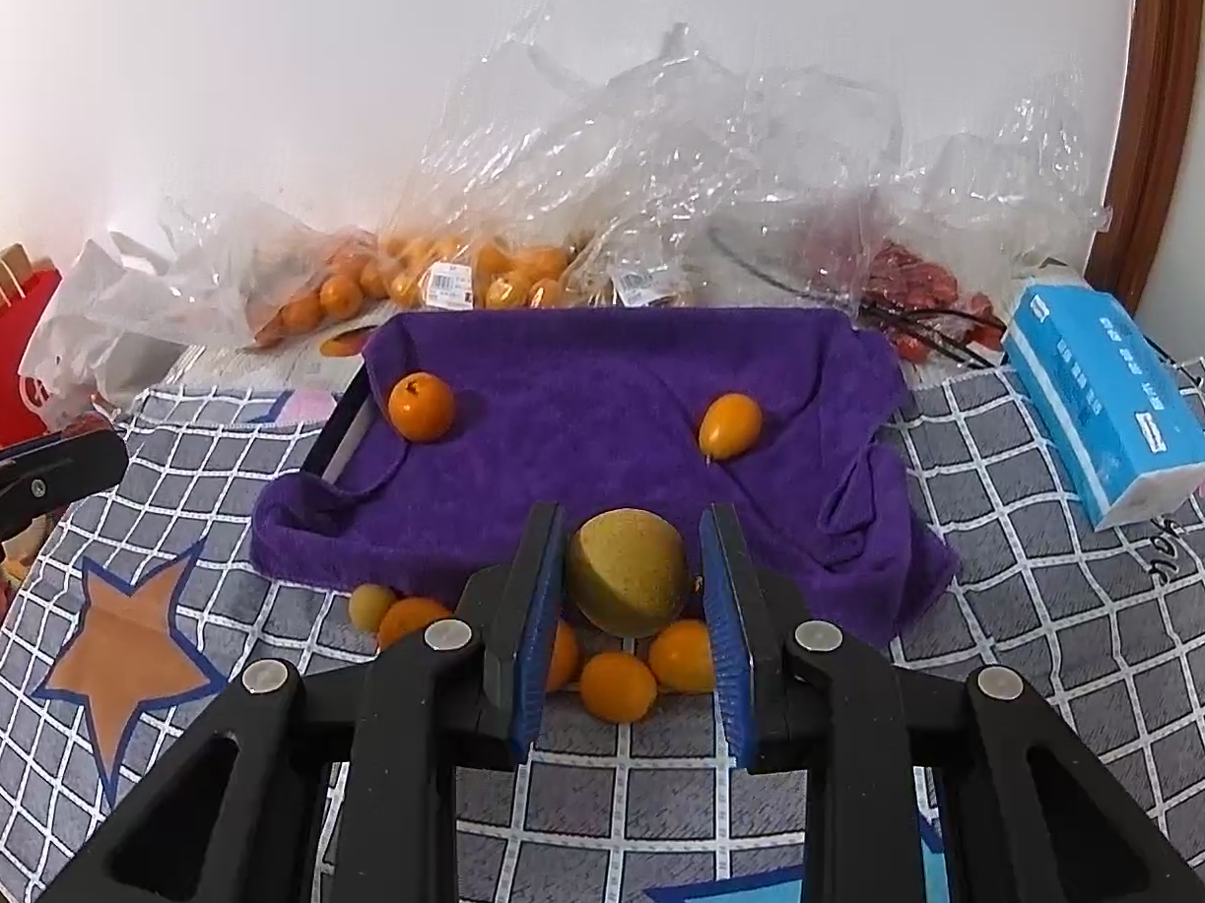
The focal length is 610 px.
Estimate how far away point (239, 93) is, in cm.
46.7
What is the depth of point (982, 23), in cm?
39.1
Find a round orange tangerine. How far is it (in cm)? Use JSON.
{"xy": [423, 407], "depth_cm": 35.5}
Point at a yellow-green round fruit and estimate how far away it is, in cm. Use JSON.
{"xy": [628, 571], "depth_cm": 10.2}
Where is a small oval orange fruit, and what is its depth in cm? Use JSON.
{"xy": [728, 423], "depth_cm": 32.9}
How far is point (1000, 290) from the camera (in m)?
0.422
